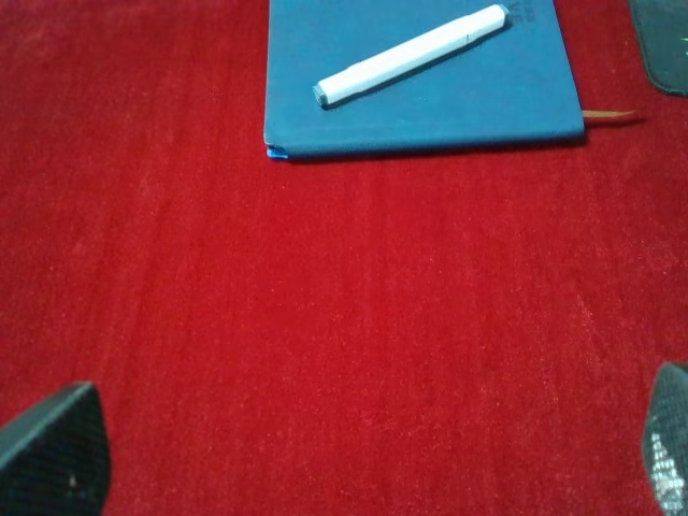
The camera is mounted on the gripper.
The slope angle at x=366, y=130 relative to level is 9 degrees.
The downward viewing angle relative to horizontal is 59 degrees.
